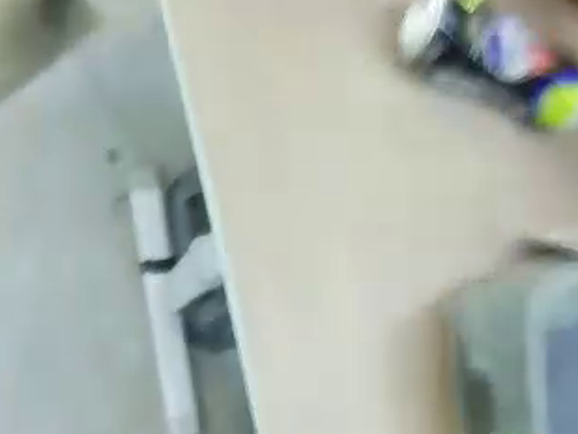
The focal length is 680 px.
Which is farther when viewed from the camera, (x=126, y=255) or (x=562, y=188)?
(x=126, y=255)

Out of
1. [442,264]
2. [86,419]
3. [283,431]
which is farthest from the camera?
[86,419]

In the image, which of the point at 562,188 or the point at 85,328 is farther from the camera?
the point at 85,328

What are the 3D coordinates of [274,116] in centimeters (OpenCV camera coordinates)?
(-0.8, -6.1, 41.2)

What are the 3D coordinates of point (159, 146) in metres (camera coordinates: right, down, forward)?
(-0.242, -0.135, 1.270)

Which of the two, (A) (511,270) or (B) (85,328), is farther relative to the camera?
(B) (85,328)

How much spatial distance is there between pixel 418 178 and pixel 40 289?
0.891 metres

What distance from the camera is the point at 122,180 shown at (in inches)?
48.47

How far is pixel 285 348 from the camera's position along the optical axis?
15.16 inches

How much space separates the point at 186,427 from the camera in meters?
1.125

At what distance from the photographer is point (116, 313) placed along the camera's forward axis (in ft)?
3.842

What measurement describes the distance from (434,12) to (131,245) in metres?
0.901

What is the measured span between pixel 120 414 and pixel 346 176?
2.841ft

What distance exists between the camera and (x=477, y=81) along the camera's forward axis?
1.403 ft

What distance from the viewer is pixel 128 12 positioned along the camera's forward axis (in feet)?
4.326

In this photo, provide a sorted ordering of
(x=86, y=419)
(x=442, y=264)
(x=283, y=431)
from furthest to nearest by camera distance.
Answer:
(x=86, y=419) > (x=442, y=264) > (x=283, y=431)

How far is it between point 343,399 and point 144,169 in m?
0.932

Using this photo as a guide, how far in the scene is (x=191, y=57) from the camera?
15.94 inches

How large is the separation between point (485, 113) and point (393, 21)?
3.51 inches

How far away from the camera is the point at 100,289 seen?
1173 millimetres

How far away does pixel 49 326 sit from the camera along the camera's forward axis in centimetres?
113.1

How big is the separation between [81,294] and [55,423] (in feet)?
0.774

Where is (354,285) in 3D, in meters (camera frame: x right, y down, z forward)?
(0.040, 0.040, 0.406)
